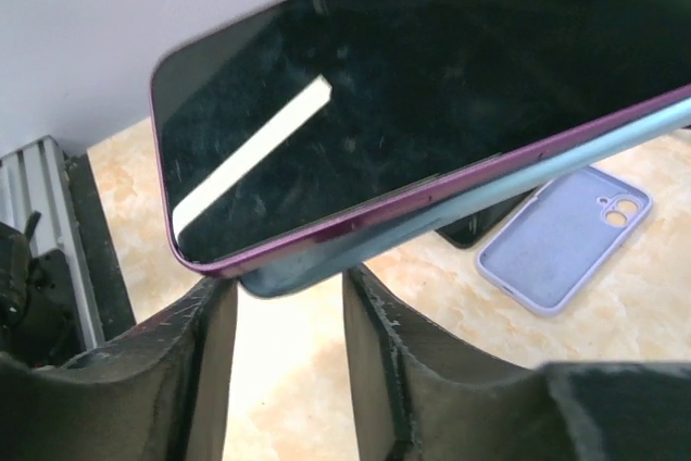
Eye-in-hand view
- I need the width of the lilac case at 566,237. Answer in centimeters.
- ~8.0 cm
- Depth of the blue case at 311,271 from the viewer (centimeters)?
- ~11.0 cm
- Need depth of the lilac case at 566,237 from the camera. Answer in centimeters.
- ~39.8 cm
